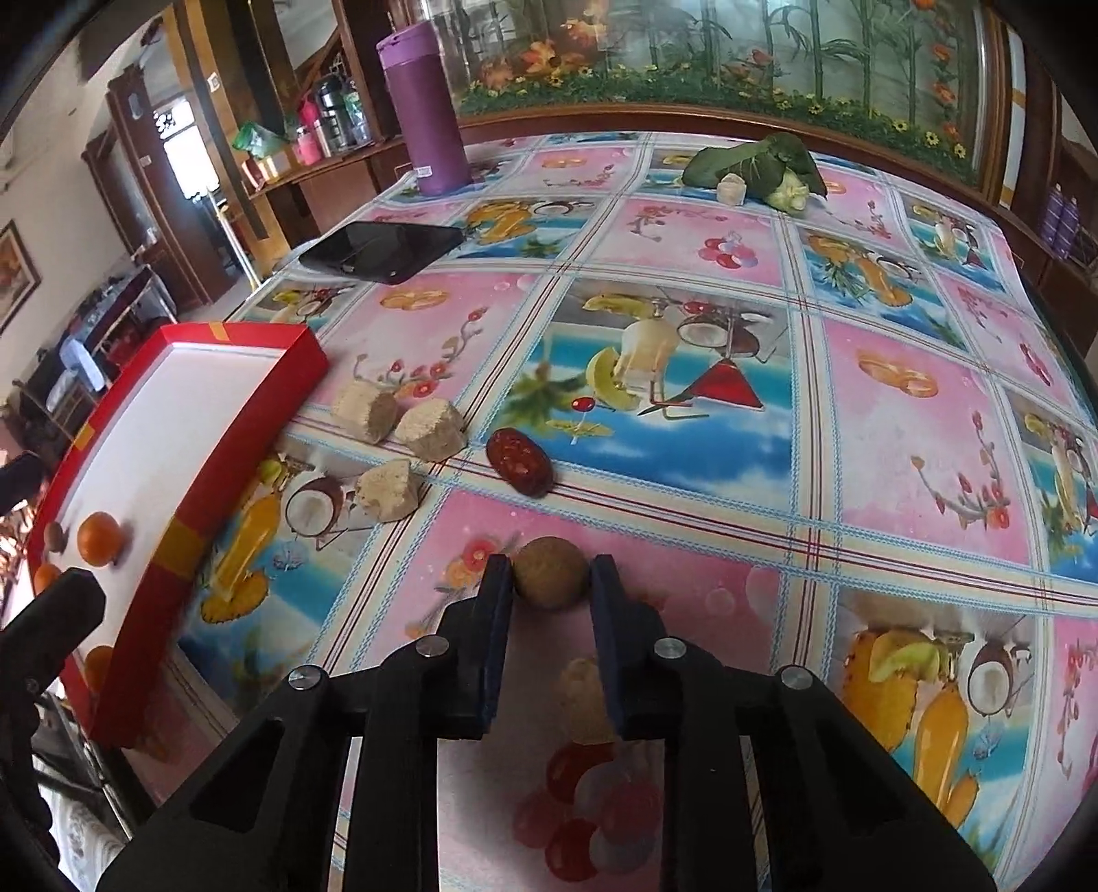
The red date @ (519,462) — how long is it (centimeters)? My estimate is 2.9 cm.
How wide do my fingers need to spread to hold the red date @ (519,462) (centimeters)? That'd be about 1.7 cm.
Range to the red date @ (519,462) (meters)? Roughly 0.143 m from the viewpoint.
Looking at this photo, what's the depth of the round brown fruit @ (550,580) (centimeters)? That's 11.5 cm.
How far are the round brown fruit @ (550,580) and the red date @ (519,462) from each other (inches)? I'd say 1.8 in.
